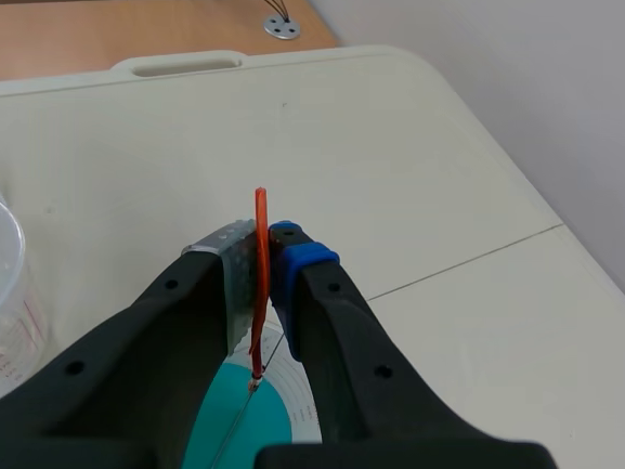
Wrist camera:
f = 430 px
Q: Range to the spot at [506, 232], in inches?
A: 15.0in
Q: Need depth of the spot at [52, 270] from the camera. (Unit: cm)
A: 27.1cm
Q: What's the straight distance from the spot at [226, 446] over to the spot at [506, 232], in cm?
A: 29.3cm
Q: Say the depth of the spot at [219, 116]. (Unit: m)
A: 0.373m
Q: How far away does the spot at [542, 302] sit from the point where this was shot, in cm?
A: 35.1cm
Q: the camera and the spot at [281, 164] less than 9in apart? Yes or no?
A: No
